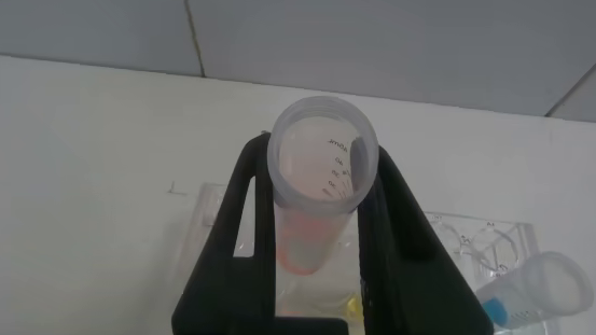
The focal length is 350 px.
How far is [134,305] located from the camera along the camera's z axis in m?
0.28

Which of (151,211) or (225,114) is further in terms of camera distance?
(225,114)

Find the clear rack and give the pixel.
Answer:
(469,249)

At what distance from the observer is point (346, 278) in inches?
11.35

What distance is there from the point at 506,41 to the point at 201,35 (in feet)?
1.00

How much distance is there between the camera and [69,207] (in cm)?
32.8

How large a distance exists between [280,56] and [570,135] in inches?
13.02

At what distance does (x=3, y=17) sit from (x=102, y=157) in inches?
8.39

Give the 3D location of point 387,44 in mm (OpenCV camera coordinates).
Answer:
(90, -124, 354)

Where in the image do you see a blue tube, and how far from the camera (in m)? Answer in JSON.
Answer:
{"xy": [534, 289], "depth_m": 0.185}

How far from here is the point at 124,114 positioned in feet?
1.29

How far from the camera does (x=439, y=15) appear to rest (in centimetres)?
32.1

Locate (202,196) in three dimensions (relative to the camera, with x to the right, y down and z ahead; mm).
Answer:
(-94, 28, 339)

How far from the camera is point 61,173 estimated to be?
348 mm

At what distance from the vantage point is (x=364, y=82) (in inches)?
15.70

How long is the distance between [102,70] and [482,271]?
1.549 ft

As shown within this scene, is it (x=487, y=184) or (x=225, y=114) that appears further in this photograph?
(x=225, y=114)

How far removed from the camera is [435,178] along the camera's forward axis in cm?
35.5

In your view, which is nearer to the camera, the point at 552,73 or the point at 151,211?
the point at 151,211
